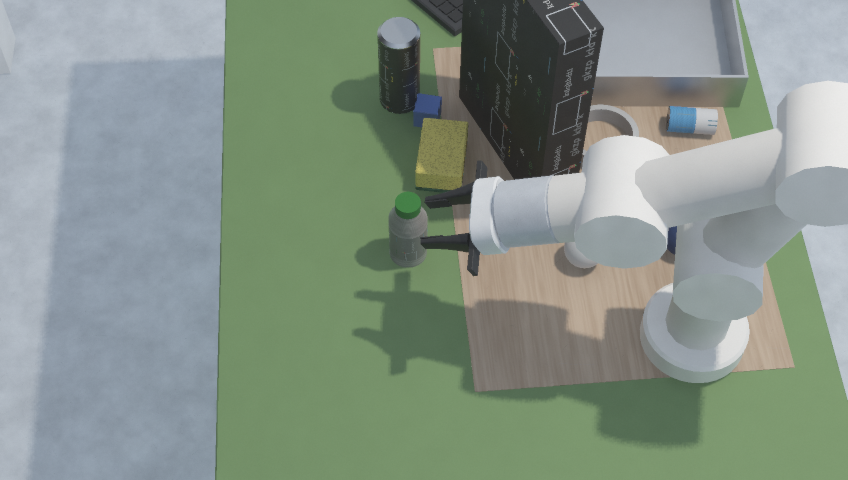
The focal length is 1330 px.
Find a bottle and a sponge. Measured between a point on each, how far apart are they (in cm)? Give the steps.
Bottle: pixel (407, 230), depth ~ 154.1 cm
Sponge: pixel (441, 155), depth ~ 164.9 cm
Gap in the image plane ~ 10.2 cm
Depth gap = 164.9 - 154.1 = 10.8 cm
Distance = sqrt(gap in the image plane**2 + depth gap**2) = sqrt(10.2**2 + 10.8**2) = 14.9 cm
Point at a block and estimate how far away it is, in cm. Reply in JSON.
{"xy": [426, 108], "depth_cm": 169.9}
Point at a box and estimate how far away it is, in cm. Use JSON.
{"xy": [530, 80], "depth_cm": 150.0}
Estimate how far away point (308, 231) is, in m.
1.63
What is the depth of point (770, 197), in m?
1.25
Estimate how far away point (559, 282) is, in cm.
159.1
